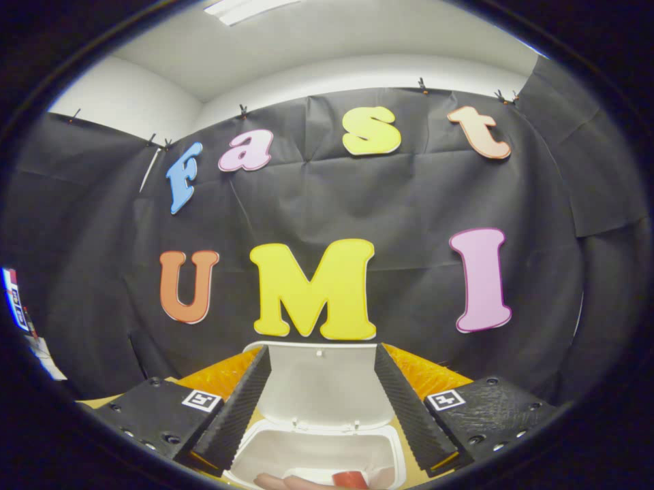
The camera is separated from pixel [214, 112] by 123 centimeters.
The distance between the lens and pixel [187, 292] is 63 centimeters.
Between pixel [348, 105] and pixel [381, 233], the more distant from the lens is pixel [348, 105].
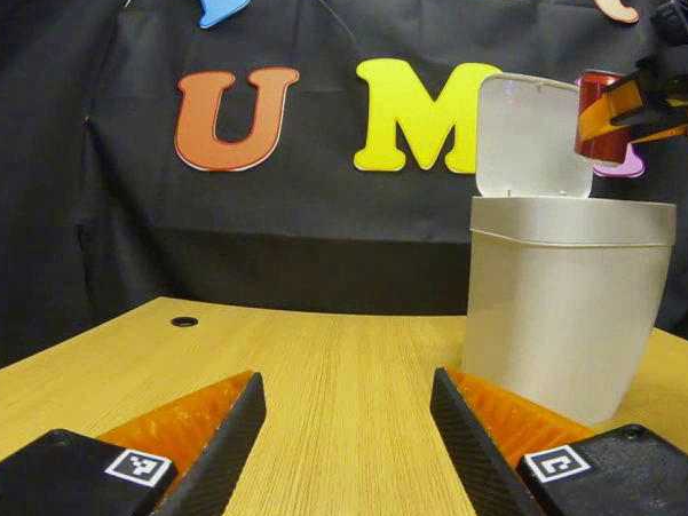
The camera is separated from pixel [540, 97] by 39 centimeters.
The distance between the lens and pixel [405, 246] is 76 centimeters.
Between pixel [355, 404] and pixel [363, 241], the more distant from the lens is pixel [363, 241].
